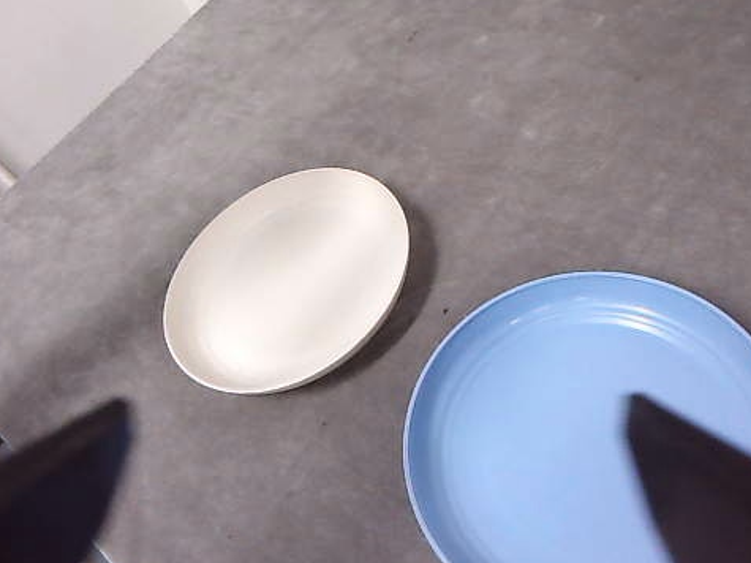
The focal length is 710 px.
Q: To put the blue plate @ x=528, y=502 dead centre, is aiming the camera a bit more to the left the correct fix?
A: no
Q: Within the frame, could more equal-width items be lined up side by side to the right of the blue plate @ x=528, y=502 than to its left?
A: no
